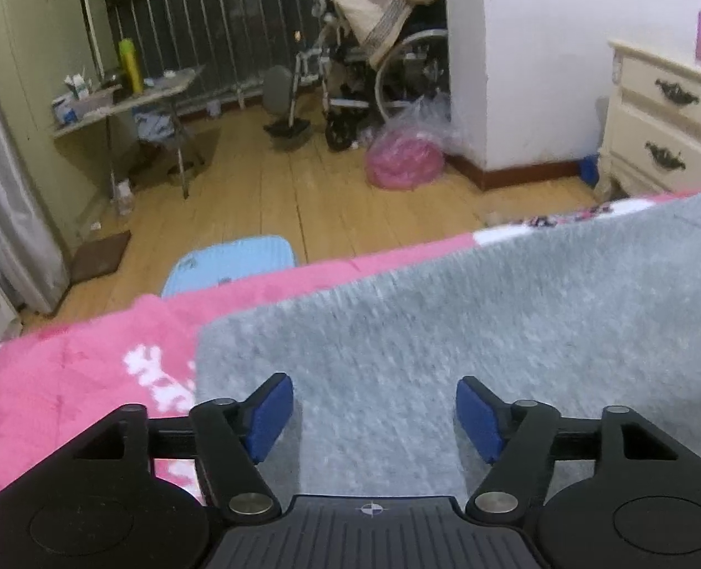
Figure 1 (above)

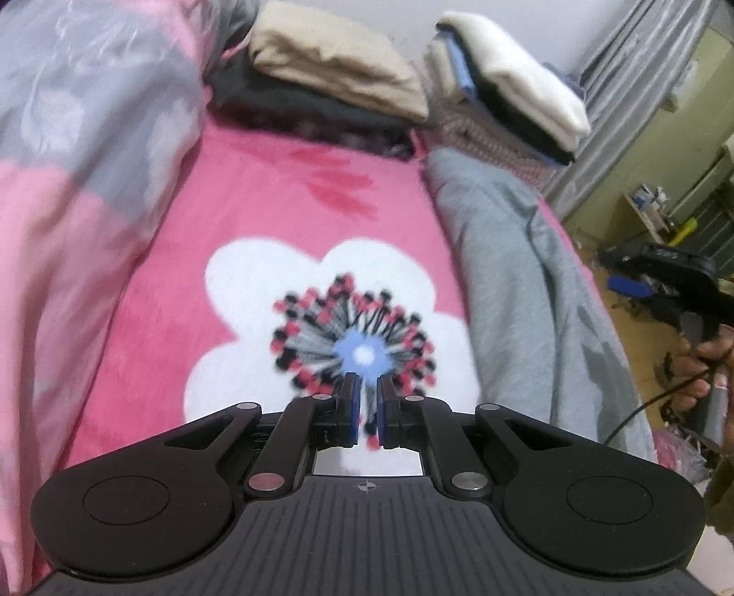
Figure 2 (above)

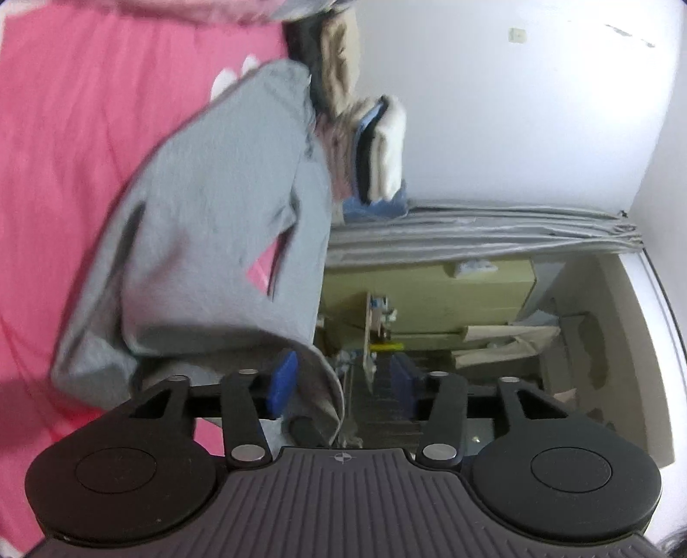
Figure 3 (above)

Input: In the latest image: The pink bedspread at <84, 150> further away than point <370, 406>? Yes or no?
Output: no
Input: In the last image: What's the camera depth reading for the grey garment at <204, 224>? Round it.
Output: 0.31 meters
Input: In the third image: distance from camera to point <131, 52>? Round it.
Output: 0.17 meters
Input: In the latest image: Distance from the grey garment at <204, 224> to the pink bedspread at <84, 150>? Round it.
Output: 0.16 meters
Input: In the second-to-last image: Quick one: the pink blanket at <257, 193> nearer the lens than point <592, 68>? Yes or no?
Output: yes
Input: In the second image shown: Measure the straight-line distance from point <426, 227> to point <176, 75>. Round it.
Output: 0.29 meters
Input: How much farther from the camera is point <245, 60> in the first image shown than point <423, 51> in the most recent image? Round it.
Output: 1.05 meters
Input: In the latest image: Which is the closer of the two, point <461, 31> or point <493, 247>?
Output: point <461, 31>
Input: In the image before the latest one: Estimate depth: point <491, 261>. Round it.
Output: 0.35 meters
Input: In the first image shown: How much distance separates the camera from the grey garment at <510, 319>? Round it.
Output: 0.19 meters
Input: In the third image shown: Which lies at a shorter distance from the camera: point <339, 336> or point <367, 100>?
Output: point <367, 100>
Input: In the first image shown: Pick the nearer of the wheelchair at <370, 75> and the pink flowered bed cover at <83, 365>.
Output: the pink flowered bed cover
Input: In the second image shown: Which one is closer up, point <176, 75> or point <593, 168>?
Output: point <176, 75>
